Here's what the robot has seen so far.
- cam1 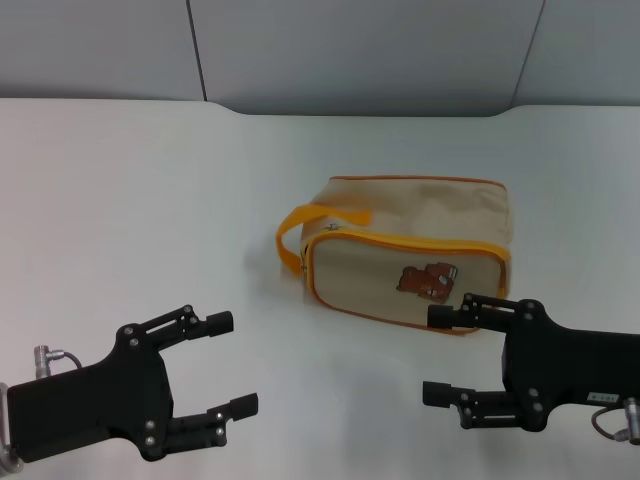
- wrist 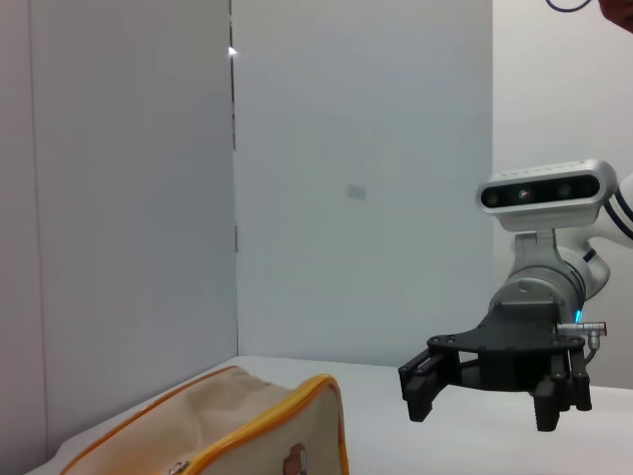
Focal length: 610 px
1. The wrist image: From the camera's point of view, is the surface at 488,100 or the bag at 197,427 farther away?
surface at 488,100
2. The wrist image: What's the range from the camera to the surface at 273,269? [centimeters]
100.5
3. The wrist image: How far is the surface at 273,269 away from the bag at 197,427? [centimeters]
66.0
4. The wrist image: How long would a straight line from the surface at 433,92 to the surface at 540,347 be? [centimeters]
61.3
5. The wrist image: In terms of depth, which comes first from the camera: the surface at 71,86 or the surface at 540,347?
surface at 540,347
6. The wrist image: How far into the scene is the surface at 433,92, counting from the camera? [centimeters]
89.6
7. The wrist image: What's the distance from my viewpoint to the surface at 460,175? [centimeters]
89.2
